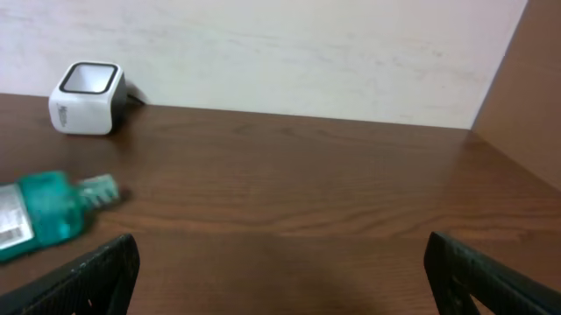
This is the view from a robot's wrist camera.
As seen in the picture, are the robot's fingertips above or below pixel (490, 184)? below
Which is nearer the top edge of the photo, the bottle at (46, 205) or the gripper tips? the bottle at (46, 205)
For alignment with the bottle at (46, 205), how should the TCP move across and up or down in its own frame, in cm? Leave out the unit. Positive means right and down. -21.4, 7.7
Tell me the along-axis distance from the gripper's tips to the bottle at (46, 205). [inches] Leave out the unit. 5.6
